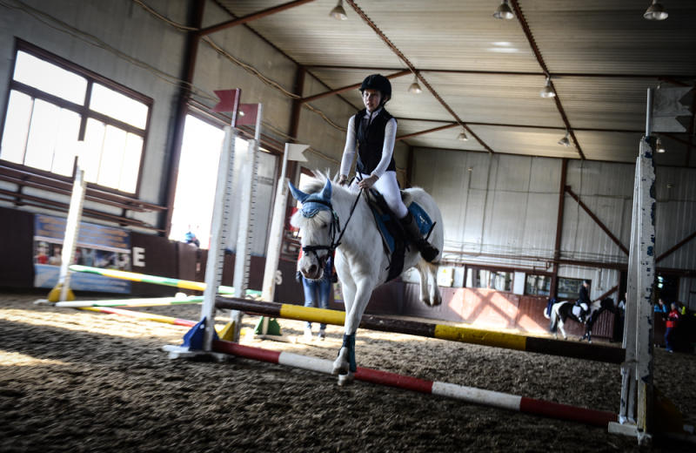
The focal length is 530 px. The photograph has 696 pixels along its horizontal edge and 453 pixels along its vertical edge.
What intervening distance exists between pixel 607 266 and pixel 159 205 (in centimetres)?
1642

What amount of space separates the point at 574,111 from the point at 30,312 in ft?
49.0

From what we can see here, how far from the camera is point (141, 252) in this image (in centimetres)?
1062

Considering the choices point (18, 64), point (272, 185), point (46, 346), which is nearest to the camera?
point (46, 346)

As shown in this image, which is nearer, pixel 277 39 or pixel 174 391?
pixel 174 391

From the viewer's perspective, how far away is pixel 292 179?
15141mm

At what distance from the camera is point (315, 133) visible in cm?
1658

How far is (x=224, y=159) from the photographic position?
447 centimetres

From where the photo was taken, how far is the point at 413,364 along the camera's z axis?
213 inches

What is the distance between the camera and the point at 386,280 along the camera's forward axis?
14.8 feet

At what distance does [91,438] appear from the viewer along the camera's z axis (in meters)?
2.21

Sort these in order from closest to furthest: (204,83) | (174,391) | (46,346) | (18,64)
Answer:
1. (174,391)
2. (46,346)
3. (18,64)
4. (204,83)

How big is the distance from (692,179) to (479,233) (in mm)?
8067

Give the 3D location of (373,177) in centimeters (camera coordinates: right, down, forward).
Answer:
(19, -37, 392)

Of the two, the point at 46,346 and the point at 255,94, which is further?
the point at 255,94

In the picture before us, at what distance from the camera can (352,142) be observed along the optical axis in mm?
4297

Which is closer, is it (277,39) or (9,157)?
(9,157)

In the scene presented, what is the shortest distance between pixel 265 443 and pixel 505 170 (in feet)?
69.1

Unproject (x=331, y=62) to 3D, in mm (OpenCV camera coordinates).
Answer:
(-479, -4634, 14867)

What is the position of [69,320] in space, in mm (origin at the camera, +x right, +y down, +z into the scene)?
(-3064, 1028, 5781)

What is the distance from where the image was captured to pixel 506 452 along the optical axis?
8.38 ft

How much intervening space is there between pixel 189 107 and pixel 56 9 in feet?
10.7

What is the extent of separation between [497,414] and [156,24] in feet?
33.5
